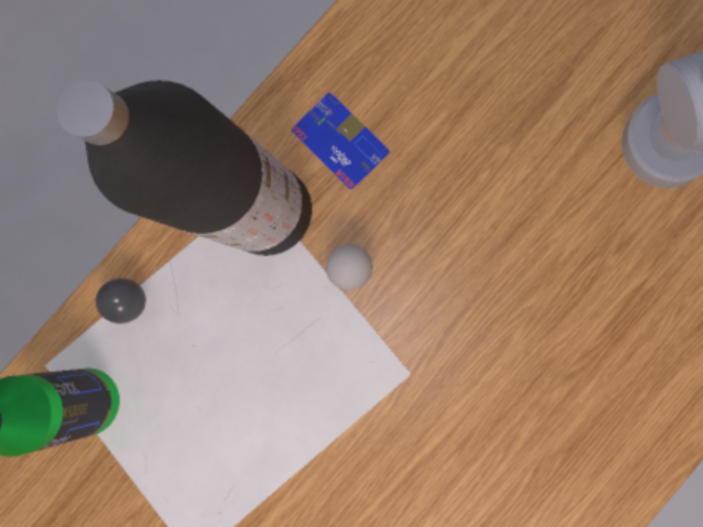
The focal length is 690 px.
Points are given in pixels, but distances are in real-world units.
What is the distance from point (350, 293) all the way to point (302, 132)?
164mm

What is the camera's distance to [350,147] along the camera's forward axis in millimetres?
674

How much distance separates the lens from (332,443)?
652mm

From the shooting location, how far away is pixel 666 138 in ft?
1.80

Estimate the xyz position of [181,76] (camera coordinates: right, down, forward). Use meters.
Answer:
(-0.354, -0.398, 1.525)

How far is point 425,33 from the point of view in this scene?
67.2 centimetres

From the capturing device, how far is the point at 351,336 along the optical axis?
0.66 m

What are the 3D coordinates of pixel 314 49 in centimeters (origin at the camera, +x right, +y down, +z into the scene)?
(-3.4, -21.1, 69.1)

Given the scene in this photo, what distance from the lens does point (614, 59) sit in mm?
636

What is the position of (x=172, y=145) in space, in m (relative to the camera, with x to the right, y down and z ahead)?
(-0.102, -0.068, 0.418)

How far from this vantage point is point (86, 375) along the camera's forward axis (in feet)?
2.18

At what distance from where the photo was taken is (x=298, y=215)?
63.0cm

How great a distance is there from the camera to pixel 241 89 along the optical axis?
1.50 meters
